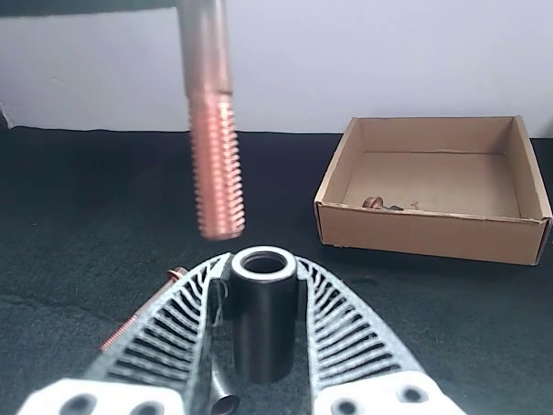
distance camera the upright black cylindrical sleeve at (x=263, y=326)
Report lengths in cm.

12.1 centimeters

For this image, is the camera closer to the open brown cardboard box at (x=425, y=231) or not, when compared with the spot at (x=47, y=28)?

yes

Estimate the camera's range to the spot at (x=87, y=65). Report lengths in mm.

524 millimeters

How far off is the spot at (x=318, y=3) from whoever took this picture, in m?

0.397 meters

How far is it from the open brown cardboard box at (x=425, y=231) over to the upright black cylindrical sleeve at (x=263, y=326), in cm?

19.6 centimeters

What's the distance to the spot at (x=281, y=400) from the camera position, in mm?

236 millimeters

